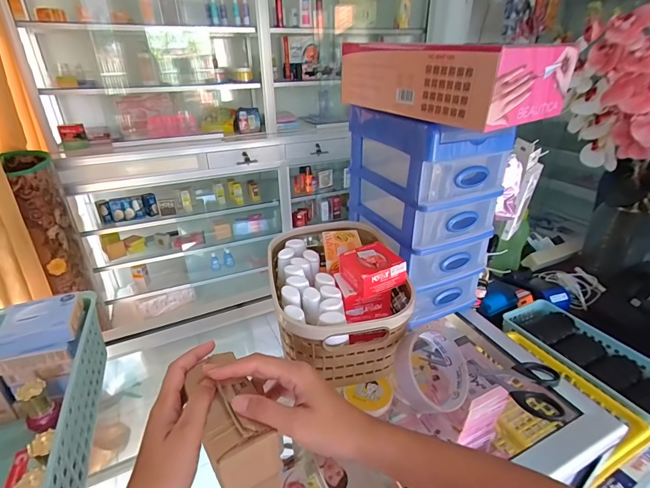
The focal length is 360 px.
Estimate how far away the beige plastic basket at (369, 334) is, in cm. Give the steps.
Edges: (340, 221), (340, 386)
Actual span ~ 21.3 cm
Span in the image = 386 - 221 = 165 px
Depth = focal length * actual span / span in the image = 360 * 21.3 / 165 = 46.5 cm
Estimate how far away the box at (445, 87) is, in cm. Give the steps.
Edges: (341, 86), (569, 87)
Actual span ~ 25.3 cm
Span in the image = sqrt((569 - 341)**2 + (87 - 86)**2) = 228 px
Depth = focal length * actual span / span in the image = 360 * 25.3 / 228 = 39.9 cm
